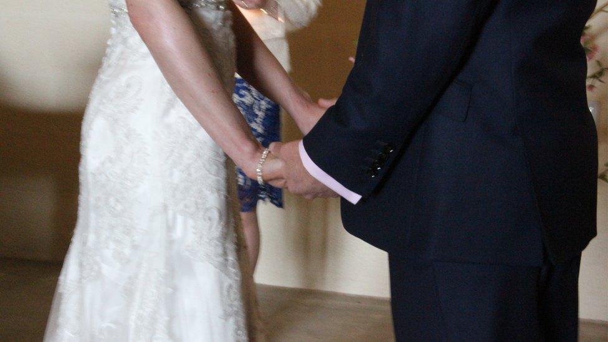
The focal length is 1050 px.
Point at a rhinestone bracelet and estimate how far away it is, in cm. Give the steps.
Pixel: (260, 167)
Opposite edges: (260, 185), (265, 149)
Span in pixels = sqrt((265 - 260)^2 + (185 - 149)^2) = 36 px
Physical span: about 4.6 cm
Depth = focal length * physical span / span in pixels = 1050 * 4.6 / 36 = 134.2 cm
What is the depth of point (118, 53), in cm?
147.5
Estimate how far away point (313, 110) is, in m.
1.558
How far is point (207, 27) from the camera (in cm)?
144.6
